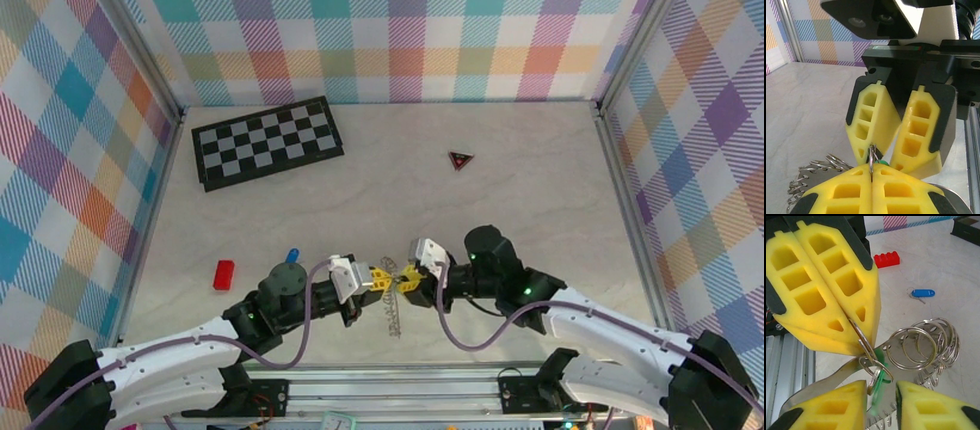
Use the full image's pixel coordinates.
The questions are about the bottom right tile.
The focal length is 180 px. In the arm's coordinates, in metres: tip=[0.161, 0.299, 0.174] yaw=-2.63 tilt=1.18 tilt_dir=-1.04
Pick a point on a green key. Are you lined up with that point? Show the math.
Green key: pixel (880, 380)
Spot straight below the gripper: (881, 389)
Offset right in the image ≈ -0.001 m
Offset up in the image ≈ 0.003 m
Image right, in the arm's axes = (cos(yaw), sin(yaw)) = (cos(-2.63), sin(-2.63)) = (-0.872, -0.490)
Image up, in the arm's axes = (-sin(yaw), cos(yaw)) = (0.490, -0.872)
Move = offset right · image right + offset up · image up = -0.001 · (-0.872, -0.490) + 0.003 · (0.490, -0.872) = (0.002, -0.002) m
Target = tip + move = (0.161, 0.299) + (0.002, -0.002) = (0.163, 0.297) m
Distance to move = √(0.002² + (-0.002)²) = 0.003 m
Lined up (within 0.02 m)? 0.003 < 0.02, so yes
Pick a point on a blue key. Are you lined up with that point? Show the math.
Blue key: pixel (922, 293)
Spot straight below the gripper: (881, 389)
Offset right in the image ≈ 0.080 m
Offset up in the image ≈ 0.257 m
Image right, in the arm's axes = (cos(yaw), sin(yaw)) = (cos(-2.63), sin(-2.63)) = (-0.872, -0.490)
Image up, in the arm's axes = (-sin(yaw), cos(yaw)) = (0.490, -0.872)
Move = offset right · image right + offset up · image up = 0.080 · (-0.872, -0.490) + 0.257 · (0.490, -0.872) = (0.056, -0.263) m
Target = tip + move = (0.161, 0.299) + (0.056, -0.263) = (0.217, 0.036) m
Distance to move = √(0.056² + (-0.263)²) = 0.269 m
Lined up (within 0.02 m)? 0.269 ≥ 0.02, so no
